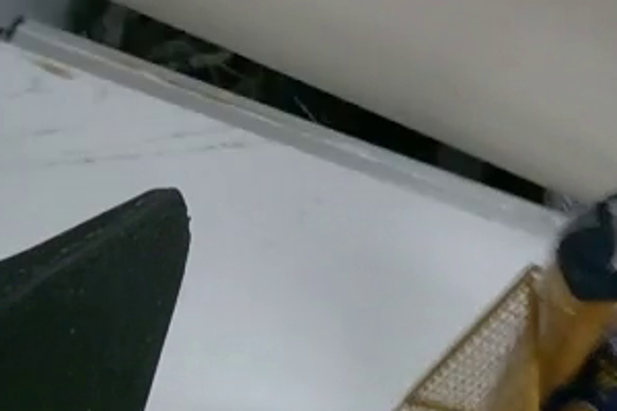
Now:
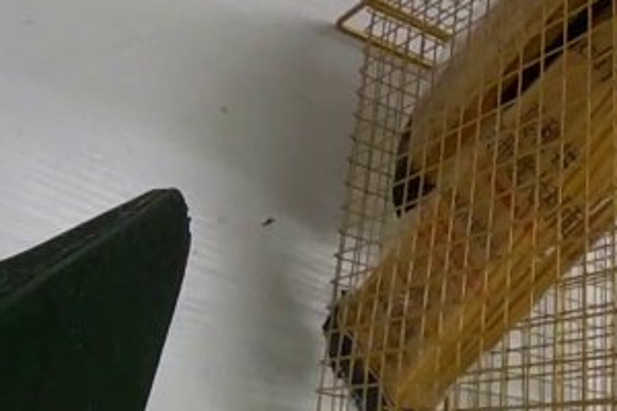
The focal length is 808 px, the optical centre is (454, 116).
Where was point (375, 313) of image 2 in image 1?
out of view
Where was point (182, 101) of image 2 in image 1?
out of view
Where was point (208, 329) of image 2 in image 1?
out of view
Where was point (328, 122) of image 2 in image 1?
out of view
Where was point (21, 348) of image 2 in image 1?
on the gripper
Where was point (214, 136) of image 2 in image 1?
out of view
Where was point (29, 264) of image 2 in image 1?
on the gripper
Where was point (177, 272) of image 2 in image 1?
on the gripper
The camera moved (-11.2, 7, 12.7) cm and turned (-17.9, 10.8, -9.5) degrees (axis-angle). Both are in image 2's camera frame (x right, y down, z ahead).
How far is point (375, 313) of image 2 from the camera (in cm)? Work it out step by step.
In image 1: out of view, so can't triangulate
Estimated depth ≈ 36.6 cm
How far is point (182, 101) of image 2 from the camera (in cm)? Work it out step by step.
In image 1: out of view, so can't triangulate
Estimated depth ≈ 41.4 cm
